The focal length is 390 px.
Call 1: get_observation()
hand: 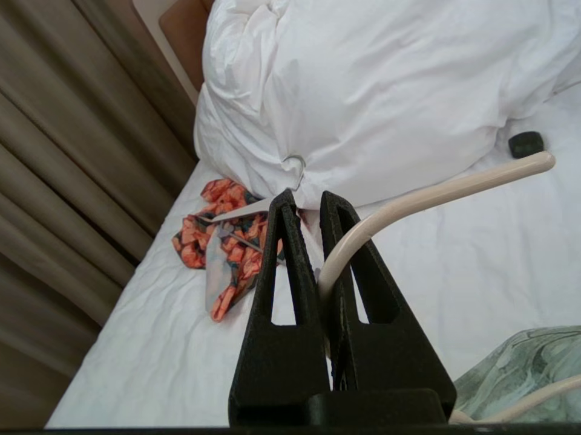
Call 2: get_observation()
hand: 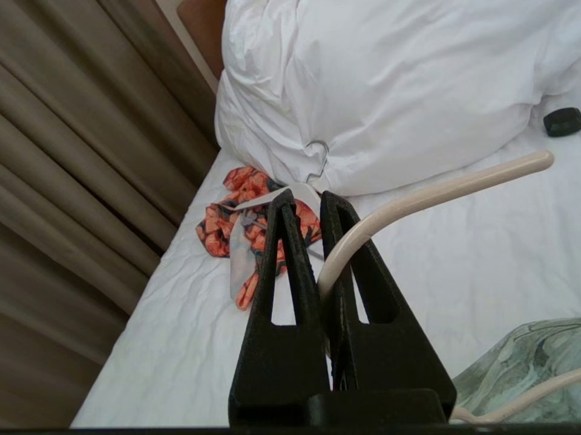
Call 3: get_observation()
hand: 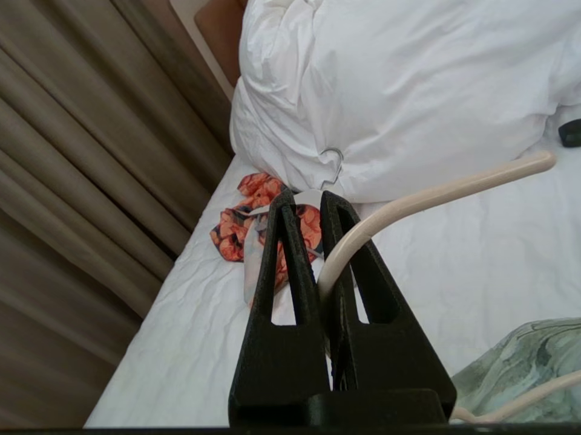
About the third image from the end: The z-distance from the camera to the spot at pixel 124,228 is 63.8 in.
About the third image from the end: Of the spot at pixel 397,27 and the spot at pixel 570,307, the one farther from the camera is the spot at pixel 397,27.
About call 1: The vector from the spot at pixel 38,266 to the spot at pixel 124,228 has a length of 14.1 in.
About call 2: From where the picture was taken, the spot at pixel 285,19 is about 33.0 in away.
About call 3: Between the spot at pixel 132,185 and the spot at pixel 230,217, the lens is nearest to the spot at pixel 230,217.
